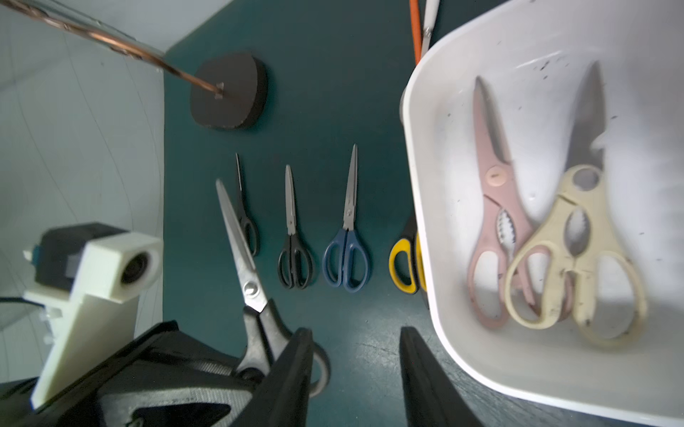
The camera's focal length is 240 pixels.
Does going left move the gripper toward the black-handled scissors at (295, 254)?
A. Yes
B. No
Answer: A
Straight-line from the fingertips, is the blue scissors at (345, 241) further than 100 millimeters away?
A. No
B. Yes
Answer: B
